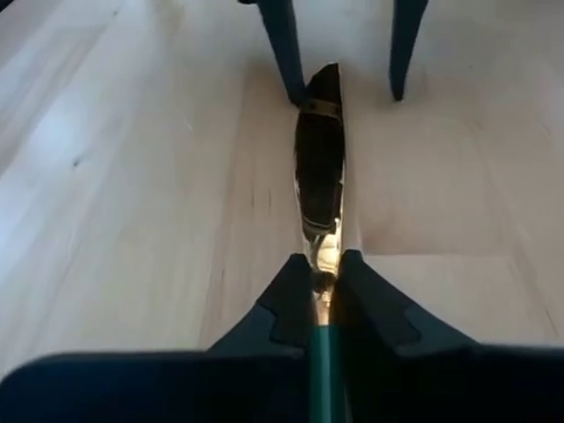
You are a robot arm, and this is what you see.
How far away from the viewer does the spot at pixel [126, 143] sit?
15.8 centimetres
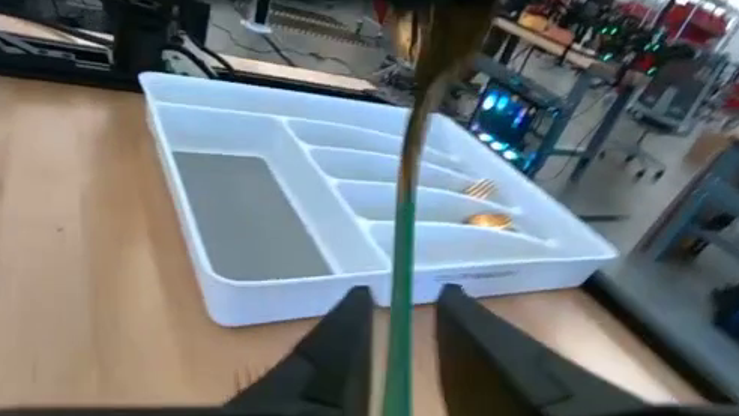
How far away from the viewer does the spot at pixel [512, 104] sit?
341.0 centimetres
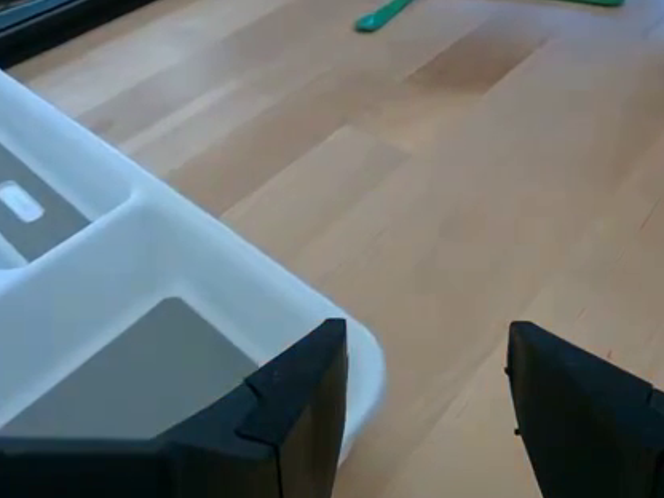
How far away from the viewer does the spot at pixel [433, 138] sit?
27.6 centimetres
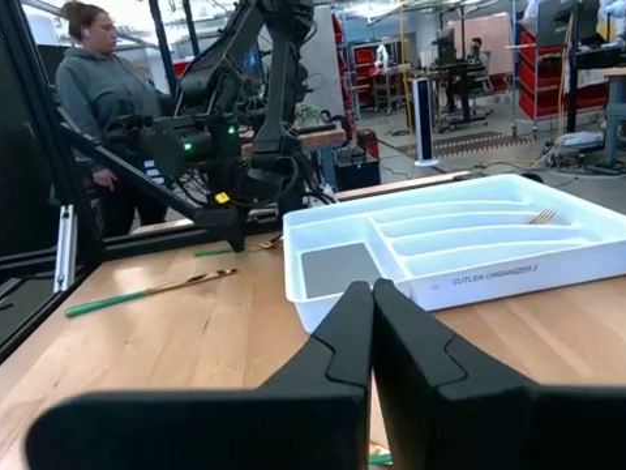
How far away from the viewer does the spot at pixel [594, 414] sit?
3.4 centimetres
